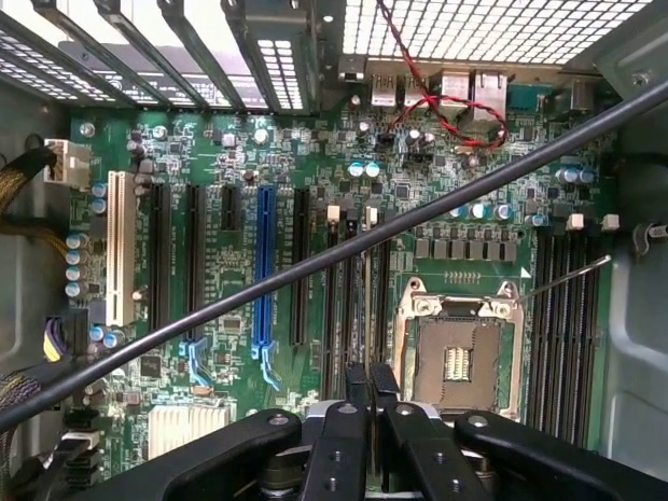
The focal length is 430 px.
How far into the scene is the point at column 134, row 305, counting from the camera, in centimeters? 24.7 centimeters.
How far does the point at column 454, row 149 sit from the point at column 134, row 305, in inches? 8.2 inches.
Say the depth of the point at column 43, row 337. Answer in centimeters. 23.6 centimeters.
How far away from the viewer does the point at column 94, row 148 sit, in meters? 0.246 meters.
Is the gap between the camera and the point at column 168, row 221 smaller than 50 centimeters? Yes.
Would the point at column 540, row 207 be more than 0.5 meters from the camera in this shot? No.
